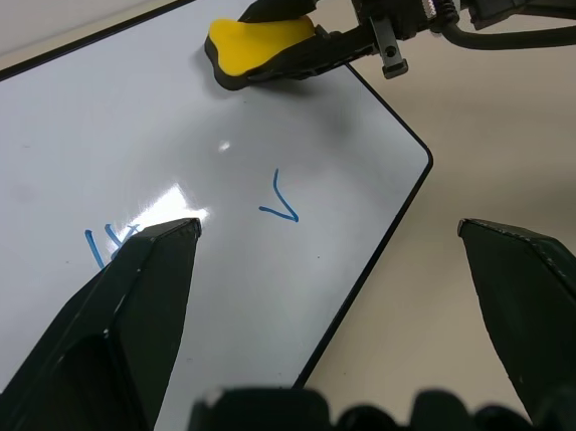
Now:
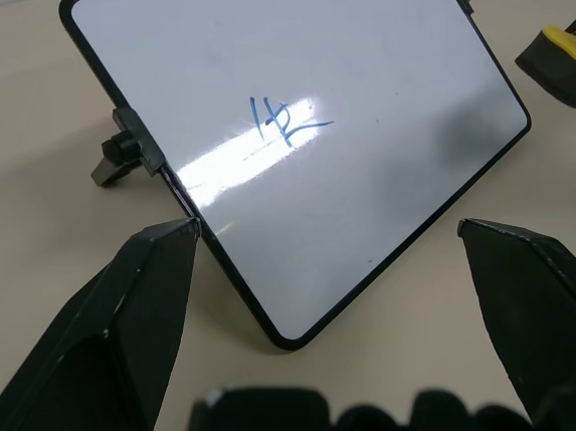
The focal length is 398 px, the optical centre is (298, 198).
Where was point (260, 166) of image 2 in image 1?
hidden
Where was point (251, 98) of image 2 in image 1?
[87, 232]
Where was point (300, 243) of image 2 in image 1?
[181, 402]
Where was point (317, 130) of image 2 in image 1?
hidden
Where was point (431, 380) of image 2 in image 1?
out of view
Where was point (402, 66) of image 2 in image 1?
[278, 135]
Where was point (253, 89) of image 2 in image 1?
[86, 218]
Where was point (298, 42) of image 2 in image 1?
[140, 141]
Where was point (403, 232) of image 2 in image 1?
[315, 335]
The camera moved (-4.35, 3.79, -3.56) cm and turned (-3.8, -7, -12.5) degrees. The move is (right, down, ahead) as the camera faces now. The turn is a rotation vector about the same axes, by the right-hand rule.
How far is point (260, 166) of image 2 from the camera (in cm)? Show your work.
Same point in image 1: hidden, so can't triangulate
Estimated depth ~ 20.3 cm
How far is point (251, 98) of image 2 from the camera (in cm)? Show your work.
Same point in image 1: (87, 232)
Lens distortion: small
With the camera's turn undone = (87, 232) rotated by (3.8, 7, 12.5) degrees = (146, 166)
Disparity in x = 146 - 251 = -105 px
Pixels from centre = 146 - 298 = -152 px
Depth = (focal length * move right - pixels from centre * move ahead) / disparity = (398 * (-4.35) - (-152) * (-3.56)) / (-105) = (-1731.3 - 541.12) / (-105) = -2272.42 / (-105) = 21.6 cm
